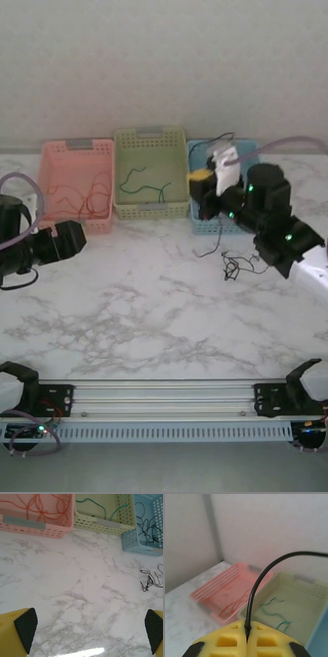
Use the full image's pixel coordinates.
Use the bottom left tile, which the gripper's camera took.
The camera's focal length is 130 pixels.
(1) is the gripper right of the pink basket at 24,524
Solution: Yes
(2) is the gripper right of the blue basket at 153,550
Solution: No
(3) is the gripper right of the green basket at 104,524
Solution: No
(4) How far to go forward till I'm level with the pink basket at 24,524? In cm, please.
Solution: 21.9 cm
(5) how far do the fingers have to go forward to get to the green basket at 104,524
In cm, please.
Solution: 32.6 cm
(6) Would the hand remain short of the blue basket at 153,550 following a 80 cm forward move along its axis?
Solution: No
